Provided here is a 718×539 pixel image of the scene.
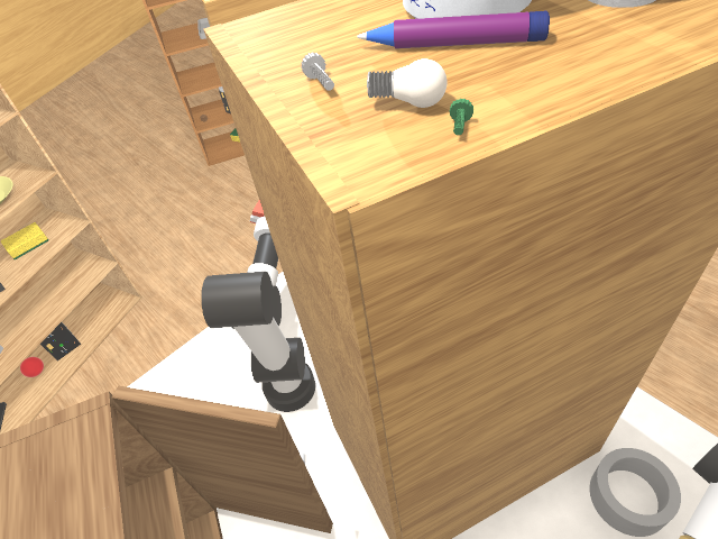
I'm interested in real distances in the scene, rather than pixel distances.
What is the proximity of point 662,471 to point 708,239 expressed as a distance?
16.85 inches

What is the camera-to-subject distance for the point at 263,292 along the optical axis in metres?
0.65

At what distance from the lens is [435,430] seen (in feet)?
1.48

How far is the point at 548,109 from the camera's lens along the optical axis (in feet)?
0.90

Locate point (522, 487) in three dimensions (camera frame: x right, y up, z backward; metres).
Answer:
(0.224, -0.300, -0.729)

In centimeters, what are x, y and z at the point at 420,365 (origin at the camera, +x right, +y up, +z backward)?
(4.2, -6.5, -36.2)

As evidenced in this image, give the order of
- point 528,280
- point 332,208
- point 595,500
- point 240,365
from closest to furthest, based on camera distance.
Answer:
1. point 332,208
2. point 528,280
3. point 595,500
4. point 240,365

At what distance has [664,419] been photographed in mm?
818

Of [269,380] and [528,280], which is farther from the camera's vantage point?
[269,380]

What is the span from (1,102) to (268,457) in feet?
4.26

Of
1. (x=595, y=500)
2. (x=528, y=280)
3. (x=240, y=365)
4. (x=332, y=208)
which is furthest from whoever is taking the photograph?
(x=240, y=365)

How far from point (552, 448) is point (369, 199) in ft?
1.79

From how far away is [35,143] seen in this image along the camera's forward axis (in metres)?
1.44

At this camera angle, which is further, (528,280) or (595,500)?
(595,500)

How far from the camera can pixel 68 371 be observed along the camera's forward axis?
1753mm

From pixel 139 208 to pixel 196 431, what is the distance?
1.95m

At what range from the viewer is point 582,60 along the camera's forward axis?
301mm

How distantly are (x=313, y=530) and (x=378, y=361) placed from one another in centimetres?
54.5

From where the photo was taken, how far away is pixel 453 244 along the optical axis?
0.29m

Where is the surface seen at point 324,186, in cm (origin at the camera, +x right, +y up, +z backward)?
(-1.6, 3.9, -25.1)

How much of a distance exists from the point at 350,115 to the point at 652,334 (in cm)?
42.3

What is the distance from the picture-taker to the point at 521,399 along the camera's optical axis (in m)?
0.49
